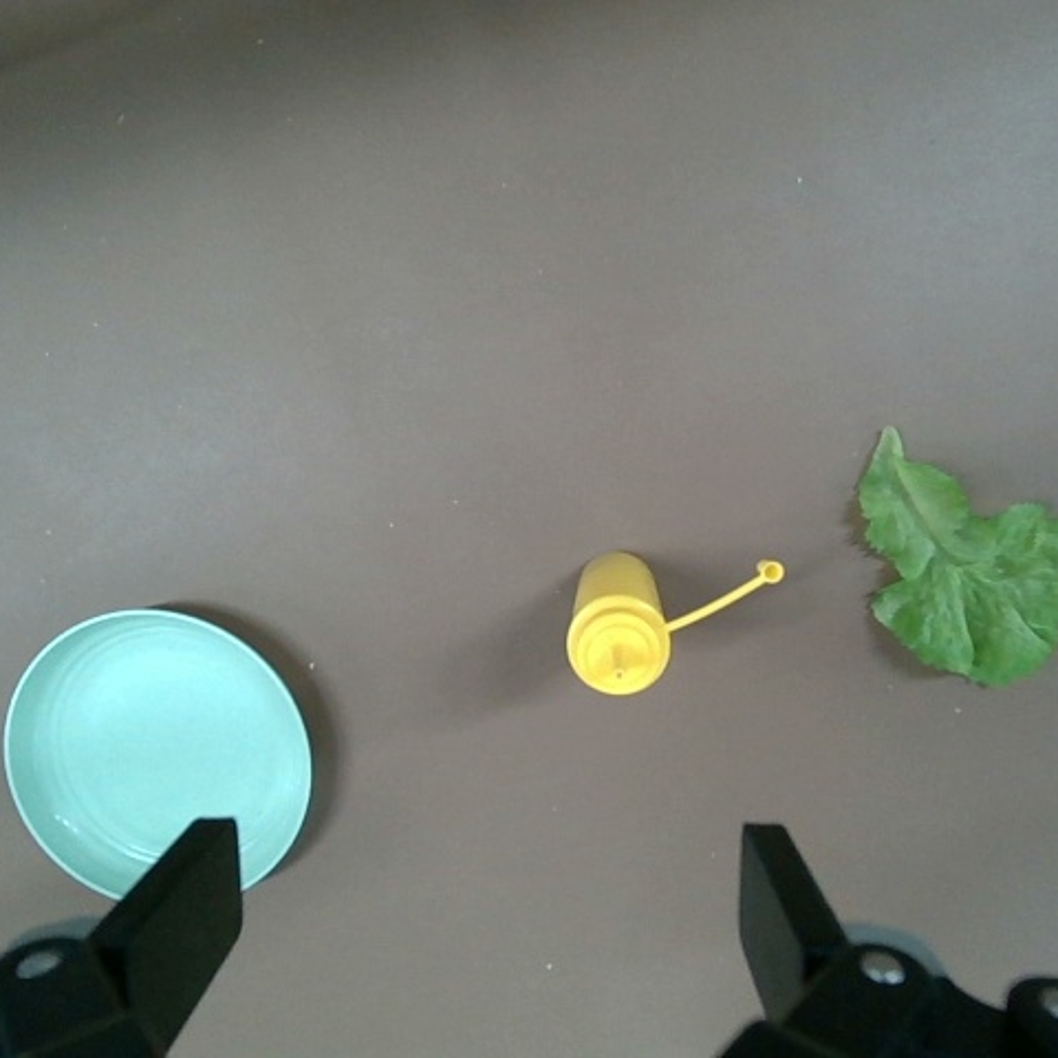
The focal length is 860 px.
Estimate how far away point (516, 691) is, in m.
0.54
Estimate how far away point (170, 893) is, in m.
0.12
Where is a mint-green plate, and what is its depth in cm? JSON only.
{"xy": [148, 726], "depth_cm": 55.0}
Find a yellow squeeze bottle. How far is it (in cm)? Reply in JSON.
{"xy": [620, 633], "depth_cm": 38.1}
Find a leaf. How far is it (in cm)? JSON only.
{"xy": [986, 594], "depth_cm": 51.0}
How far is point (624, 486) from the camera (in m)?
0.52
